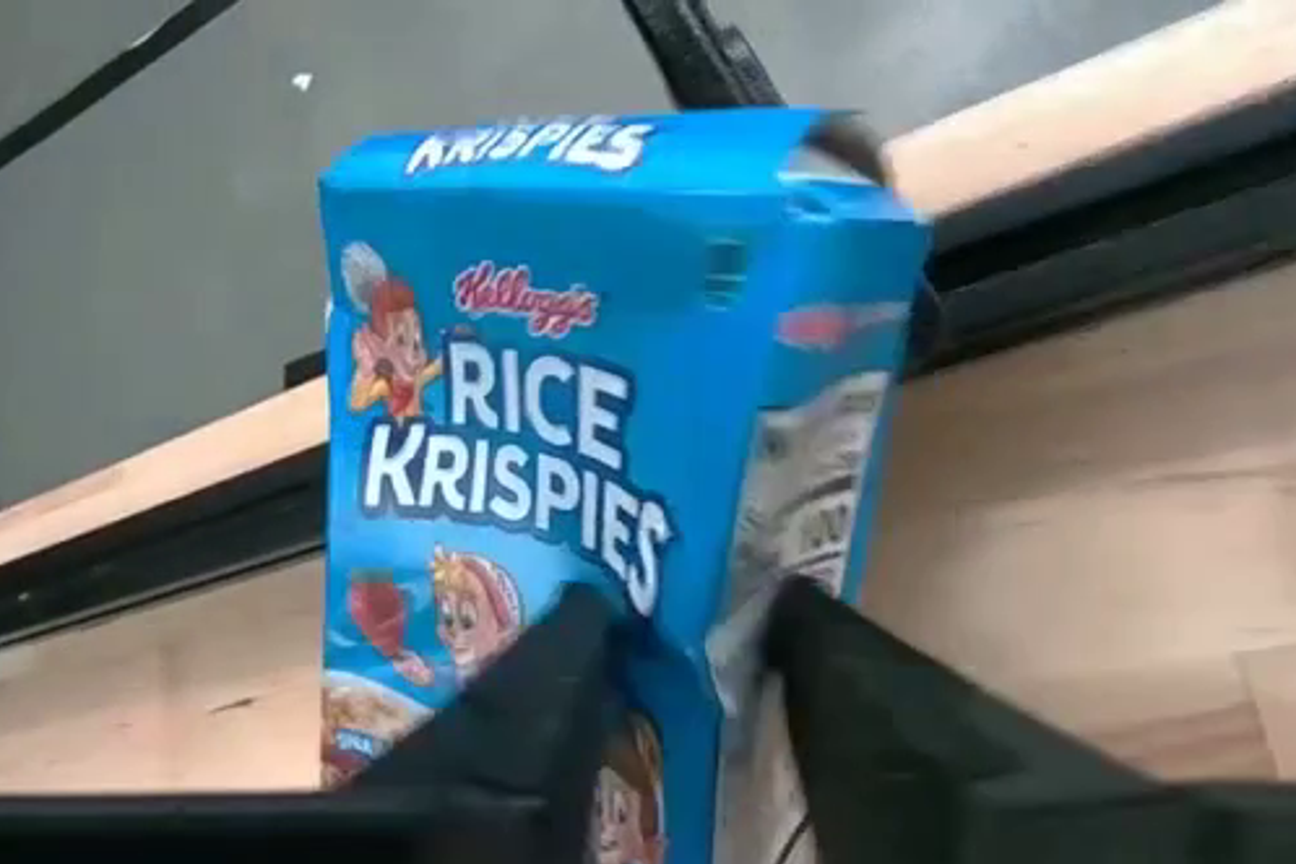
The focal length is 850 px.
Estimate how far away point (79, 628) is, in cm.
25.0
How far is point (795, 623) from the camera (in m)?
0.09
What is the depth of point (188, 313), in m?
1.65
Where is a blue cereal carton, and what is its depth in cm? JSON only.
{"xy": [620, 282], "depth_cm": 9.3}
